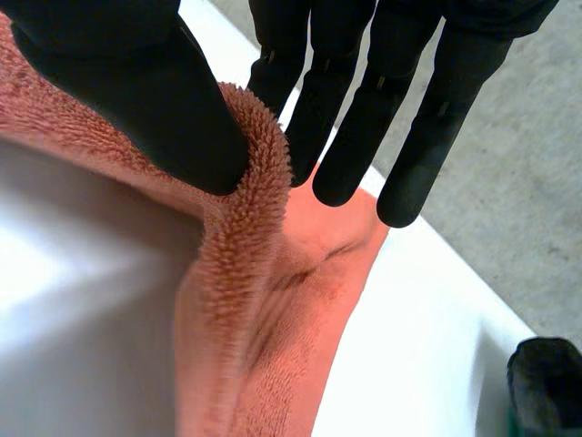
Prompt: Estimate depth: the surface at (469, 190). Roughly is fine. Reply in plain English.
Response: Relative to the camera, the surface at (469, 190) sits at a depth of 571 millimeters.

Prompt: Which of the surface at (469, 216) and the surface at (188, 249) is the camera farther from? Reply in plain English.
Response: Ranking the surface at (469, 216) and the surface at (188, 249) by depth, the farther comes out as the surface at (469, 216).

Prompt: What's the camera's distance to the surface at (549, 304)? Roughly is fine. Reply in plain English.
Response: The photo places the surface at (549, 304) at a depth of 542 millimeters.

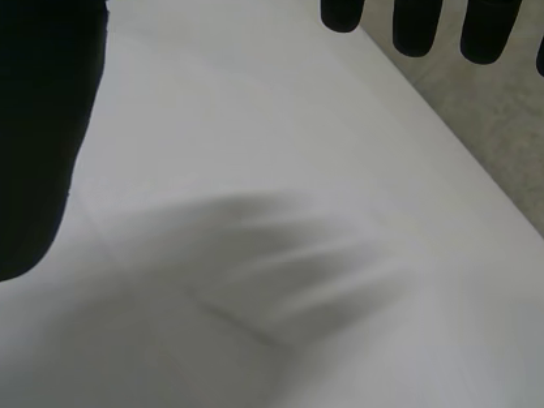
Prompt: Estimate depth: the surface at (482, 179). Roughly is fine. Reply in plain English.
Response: Relative to the camera, the surface at (482, 179) sits at a depth of 576 millimeters.

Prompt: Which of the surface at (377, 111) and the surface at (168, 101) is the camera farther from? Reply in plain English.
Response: Ranking the surface at (377, 111) and the surface at (168, 101) by depth, the farther comes out as the surface at (377, 111).

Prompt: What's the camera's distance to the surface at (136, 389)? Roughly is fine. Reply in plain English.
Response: The photo places the surface at (136, 389) at a depth of 156 millimeters.

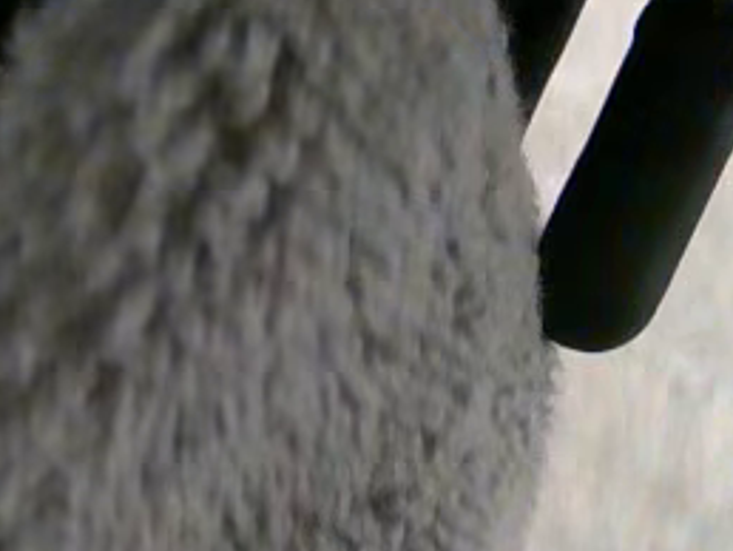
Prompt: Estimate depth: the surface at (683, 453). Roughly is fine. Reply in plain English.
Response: Relative to the camera, the surface at (683, 453) sits at a depth of 551 millimeters.

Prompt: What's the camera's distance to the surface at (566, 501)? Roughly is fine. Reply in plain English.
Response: The photo places the surface at (566, 501) at a depth of 528 millimeters.

